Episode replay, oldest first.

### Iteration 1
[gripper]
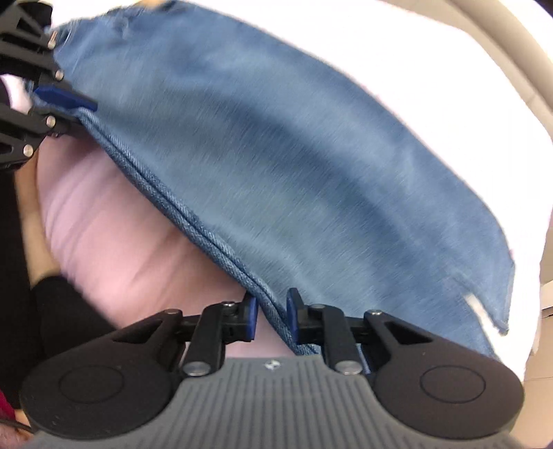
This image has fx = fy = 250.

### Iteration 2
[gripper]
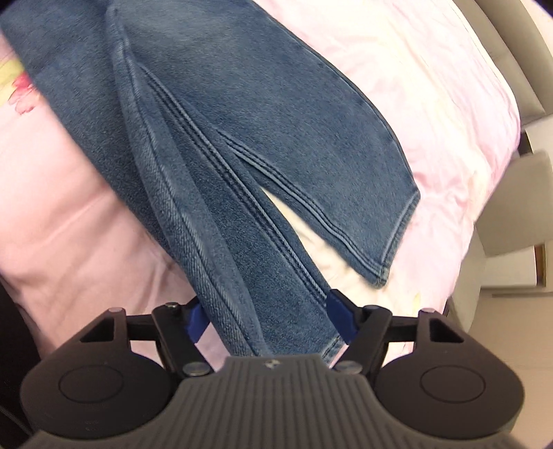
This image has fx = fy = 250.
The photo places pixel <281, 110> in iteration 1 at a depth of 11.5 inches.
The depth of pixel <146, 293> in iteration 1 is 8.8 inches.
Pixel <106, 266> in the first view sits 8.6 inches from the camera.
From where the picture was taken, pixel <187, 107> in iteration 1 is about 10.1 inches away.
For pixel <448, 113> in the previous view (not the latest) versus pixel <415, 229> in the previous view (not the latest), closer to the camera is pixel <415, 229> in the previous view (not the latest).
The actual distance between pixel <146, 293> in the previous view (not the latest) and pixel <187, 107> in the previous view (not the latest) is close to 8.0 inches.
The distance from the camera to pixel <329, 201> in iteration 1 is 11.7 inches.
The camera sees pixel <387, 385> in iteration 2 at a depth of 1.9 inches.
